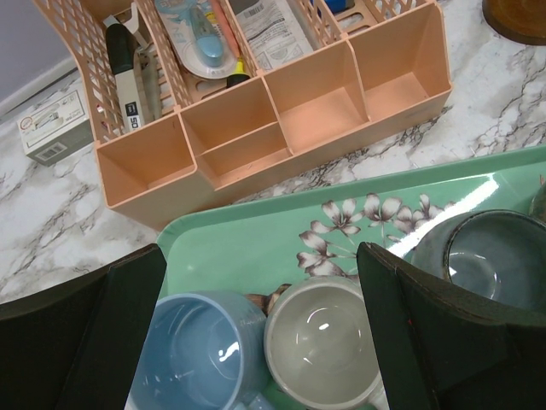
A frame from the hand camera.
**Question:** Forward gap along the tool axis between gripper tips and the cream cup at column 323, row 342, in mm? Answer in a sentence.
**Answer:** The axial distance from the jaws to the cream cup at column 323, row 342 is 16 millimeters.

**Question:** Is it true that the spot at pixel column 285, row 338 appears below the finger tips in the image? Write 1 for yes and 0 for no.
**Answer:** 1.

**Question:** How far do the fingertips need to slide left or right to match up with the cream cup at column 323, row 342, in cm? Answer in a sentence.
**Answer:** With respect to the gripper tips, the lateral displacement of the cream cup at column 323, row 342 is 4.9 centimeters to the right.

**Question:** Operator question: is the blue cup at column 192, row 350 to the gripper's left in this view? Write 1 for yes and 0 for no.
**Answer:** 1

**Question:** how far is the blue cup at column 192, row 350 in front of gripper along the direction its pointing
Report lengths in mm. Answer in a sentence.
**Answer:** The remaining forward travel before the fingers are even with the blue cup at column 192, row 350 is 17 millimeters.

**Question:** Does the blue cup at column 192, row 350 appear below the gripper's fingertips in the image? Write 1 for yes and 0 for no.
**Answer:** 1.

